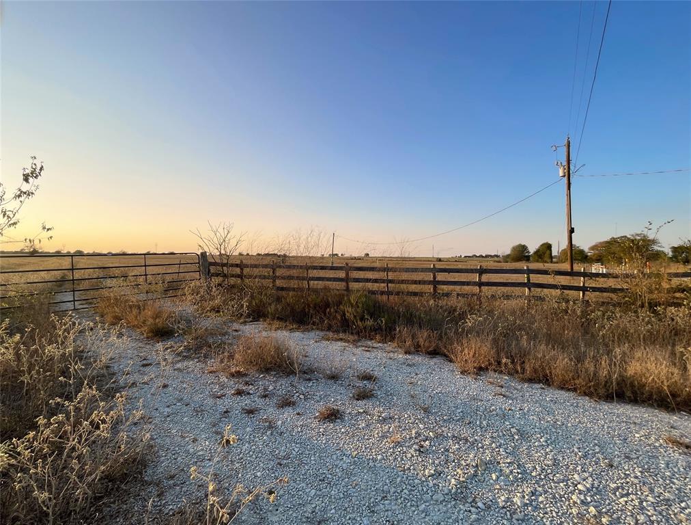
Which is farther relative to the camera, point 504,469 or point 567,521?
point 504,469

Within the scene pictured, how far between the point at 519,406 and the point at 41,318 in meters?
8.03

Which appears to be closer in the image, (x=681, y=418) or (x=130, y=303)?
(x=681, y=418)

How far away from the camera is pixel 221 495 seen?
216 centimetres

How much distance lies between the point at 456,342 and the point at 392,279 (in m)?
3.41

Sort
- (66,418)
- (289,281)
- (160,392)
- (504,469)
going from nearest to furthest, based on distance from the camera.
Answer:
(504,469) < (66,418) < (160,392) < (289,281)

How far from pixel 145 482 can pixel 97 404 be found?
1.76m

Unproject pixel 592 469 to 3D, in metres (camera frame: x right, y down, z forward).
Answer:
(2.11, 1.77, 2.50)

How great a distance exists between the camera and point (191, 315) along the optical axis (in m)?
7.17

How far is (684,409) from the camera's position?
11.7 feet

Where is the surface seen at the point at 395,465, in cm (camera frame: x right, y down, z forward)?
(43, 176, 253)

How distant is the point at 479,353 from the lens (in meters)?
4.81

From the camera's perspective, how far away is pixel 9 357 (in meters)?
2.79

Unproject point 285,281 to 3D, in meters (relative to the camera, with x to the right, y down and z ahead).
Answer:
(-1.81, 0.57, 8.88)

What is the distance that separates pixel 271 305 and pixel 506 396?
5.88 meters

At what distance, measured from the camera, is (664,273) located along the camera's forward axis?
241 inches

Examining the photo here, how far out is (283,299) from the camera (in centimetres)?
824

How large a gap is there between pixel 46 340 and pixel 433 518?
5.66 m

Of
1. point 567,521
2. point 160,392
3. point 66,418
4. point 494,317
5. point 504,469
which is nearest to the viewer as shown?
point 567,521

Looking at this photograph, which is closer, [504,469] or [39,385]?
[504,469]

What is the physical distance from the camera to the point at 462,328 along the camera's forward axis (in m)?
6.14

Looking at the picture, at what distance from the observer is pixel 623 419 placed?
3.30 m

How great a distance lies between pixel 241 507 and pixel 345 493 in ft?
2.64
